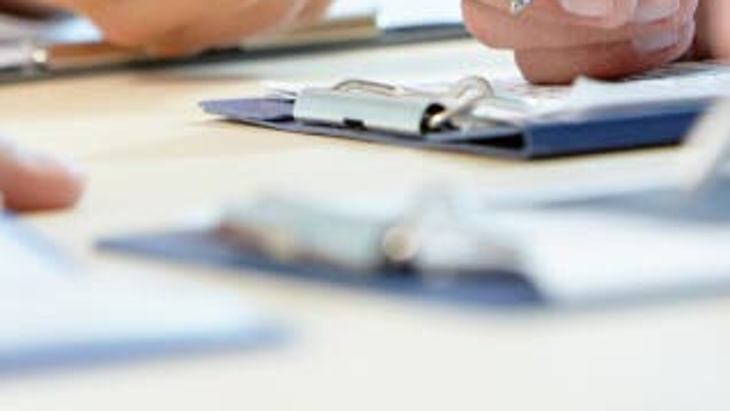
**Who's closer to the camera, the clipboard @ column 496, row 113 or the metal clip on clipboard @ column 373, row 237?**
The metal clip on clipboard.

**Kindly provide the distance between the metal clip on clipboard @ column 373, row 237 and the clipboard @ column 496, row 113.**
22.5 cm.

